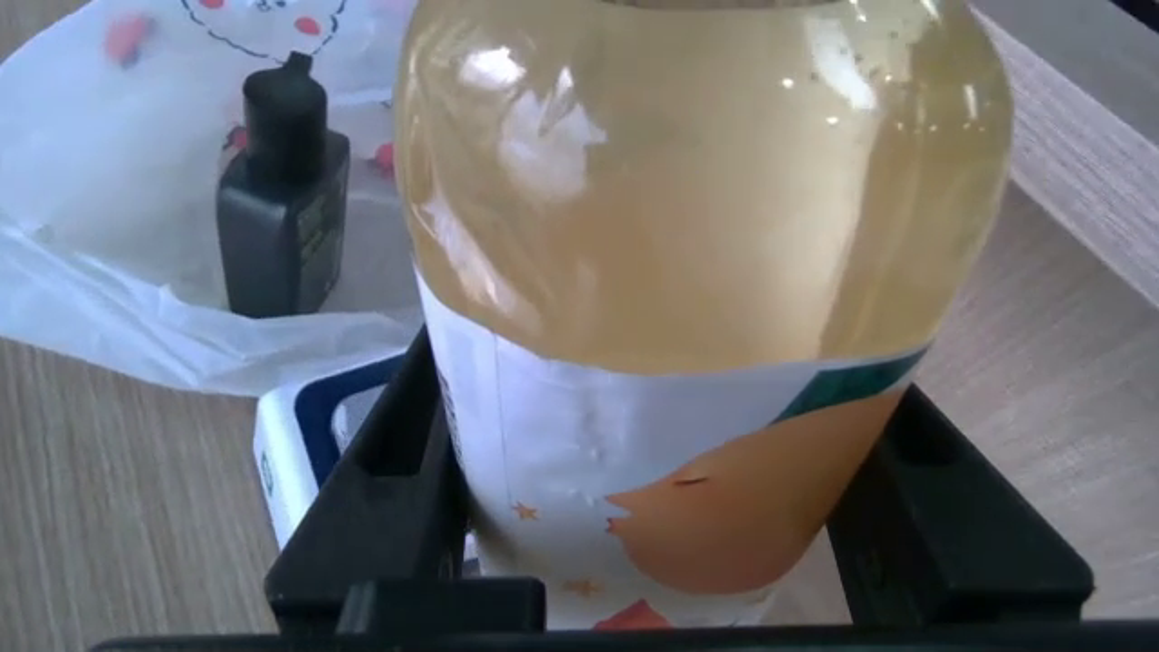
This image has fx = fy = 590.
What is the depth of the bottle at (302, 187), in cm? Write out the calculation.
Actual span ≈ 5.6 cm
Opposite edges: (220, 181), (347, 191)
Span in the image = √((347 − 220)² + (191 − 181)²) = 127 px
Depth = focal length × actual span ÷ span in the image = 590 × 5.6 ÷ 127 = 26.0 cm
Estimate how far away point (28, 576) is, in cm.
21.5
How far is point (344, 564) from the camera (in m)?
0.072
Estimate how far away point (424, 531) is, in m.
0.077
